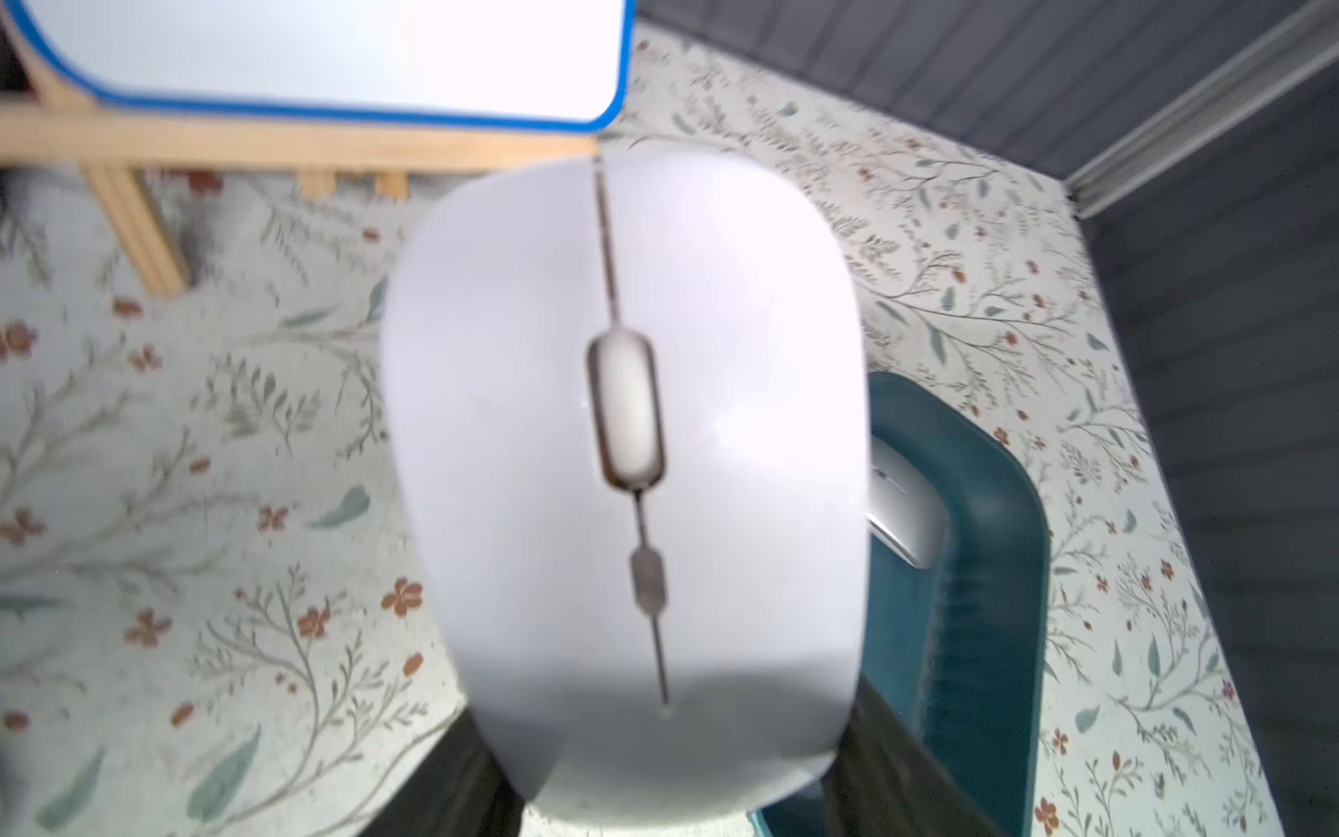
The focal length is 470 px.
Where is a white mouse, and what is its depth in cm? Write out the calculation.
Location: (713, 367)
Edge pixels: (412, 527), (868, 449)
Apparent size = sqrt((868 - 412)^2 + (527 - 449)^2) = 463 px
Physical size: about 5.3 cm
Distance from the camera = focal length * physical size / apparent size = 470 * 5.3 / 463 = 5.4 cm
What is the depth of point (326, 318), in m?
0.251
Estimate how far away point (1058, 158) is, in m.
0.585
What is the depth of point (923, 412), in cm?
30.3
